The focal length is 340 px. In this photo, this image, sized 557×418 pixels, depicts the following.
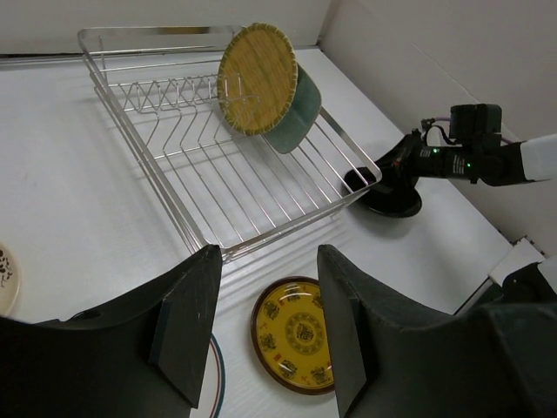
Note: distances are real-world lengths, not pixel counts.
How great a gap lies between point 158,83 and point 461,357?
0.691 m

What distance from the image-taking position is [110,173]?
0.486 metres

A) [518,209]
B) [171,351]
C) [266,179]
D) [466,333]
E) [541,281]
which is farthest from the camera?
[518,209]

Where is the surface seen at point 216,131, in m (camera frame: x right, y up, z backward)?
(-0.115, 0.145, -0.603)

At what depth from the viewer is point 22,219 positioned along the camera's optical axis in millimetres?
408

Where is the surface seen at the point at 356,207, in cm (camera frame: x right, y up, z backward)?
(13.8, 1.1, -62.3)

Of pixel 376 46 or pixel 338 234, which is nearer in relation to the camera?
pixel 338 234

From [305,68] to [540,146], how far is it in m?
0.565

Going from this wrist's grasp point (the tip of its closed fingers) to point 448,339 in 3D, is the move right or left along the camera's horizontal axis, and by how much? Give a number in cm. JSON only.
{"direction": "right", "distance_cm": 2.6}

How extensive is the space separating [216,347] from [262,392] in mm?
73

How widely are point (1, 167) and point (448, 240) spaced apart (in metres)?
0.732

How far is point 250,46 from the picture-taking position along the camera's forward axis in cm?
56.7

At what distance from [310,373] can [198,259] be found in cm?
35.3

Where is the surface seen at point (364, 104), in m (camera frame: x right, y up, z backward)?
(0.207, 0.273, -0.845)

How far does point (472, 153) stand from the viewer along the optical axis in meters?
0.517

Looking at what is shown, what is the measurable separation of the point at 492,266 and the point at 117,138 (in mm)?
715

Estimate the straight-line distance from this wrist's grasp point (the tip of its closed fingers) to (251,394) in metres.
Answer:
0.304

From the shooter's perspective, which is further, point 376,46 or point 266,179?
point 376,46

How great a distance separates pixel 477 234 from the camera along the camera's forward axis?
27.58 inches

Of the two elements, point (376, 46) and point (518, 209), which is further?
point (376, 46)

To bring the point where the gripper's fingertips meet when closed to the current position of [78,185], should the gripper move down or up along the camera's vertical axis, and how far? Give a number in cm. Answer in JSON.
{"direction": "up", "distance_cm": 5.5}

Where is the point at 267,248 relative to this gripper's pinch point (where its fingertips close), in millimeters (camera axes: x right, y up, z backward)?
(-14, -35, -357)

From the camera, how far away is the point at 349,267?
11.1 centimetres

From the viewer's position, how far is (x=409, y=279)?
0.567 m

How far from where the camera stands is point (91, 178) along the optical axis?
1.545 ft

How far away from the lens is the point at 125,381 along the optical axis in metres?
0.062

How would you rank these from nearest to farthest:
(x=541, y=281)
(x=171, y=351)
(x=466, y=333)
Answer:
(x=466, y=333) < (x=171, y=351) < (x=541, y=281)
